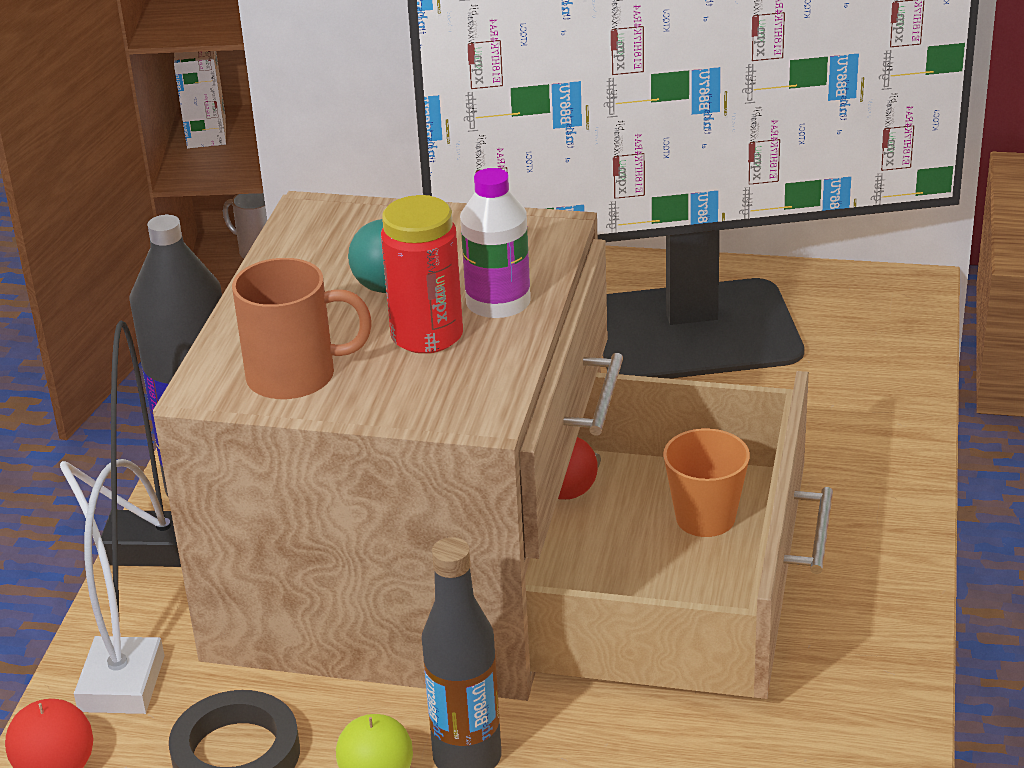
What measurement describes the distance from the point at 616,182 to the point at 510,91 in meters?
0.161

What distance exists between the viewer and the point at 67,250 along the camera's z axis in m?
3.067

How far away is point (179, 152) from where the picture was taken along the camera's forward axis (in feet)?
11.072

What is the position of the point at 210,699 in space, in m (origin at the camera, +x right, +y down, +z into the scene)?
(-0.267, 0.279, 1.778)

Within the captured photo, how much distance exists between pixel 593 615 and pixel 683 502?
213mm

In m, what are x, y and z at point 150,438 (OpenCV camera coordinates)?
(-0.345, 0.052, 1.917)

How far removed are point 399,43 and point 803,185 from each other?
0.502m

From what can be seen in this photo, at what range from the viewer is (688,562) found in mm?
1911

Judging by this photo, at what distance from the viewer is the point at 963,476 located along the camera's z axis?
299.5 cm

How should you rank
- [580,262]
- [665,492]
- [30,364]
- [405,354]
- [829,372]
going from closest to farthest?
[405,354]
[580,262]
[665,492]
[829,372]
[30,364]

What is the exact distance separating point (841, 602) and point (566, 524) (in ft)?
0.910

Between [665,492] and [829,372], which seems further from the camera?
[829,372]

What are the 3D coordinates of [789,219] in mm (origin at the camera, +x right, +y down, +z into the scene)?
(302, -179, 2185)

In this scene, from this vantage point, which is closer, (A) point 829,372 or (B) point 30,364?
(A) point 829,372

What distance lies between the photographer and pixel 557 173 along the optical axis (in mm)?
2114

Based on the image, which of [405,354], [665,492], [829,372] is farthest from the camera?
[829,372]

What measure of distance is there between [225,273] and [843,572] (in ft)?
6.098

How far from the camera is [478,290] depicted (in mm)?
1779

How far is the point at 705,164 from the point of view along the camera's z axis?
83.89 inches

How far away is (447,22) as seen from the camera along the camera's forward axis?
6.558 feet

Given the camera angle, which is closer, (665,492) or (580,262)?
(580,262)

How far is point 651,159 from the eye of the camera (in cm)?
211.9

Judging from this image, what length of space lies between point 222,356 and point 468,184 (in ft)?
1.461
